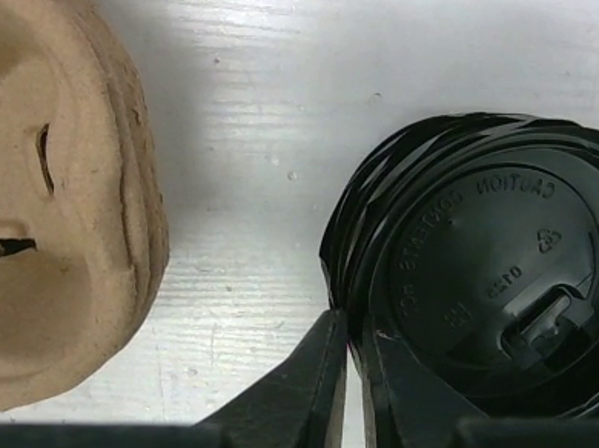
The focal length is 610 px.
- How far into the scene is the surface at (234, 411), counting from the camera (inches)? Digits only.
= 3.3
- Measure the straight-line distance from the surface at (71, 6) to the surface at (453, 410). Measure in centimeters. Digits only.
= 11.4
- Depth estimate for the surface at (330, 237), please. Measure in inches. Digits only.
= 7.2
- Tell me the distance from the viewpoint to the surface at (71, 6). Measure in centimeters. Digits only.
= 13.6
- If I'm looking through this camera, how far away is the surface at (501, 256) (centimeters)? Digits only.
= 15.1
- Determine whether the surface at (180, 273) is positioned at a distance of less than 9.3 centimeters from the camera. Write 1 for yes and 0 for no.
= 0
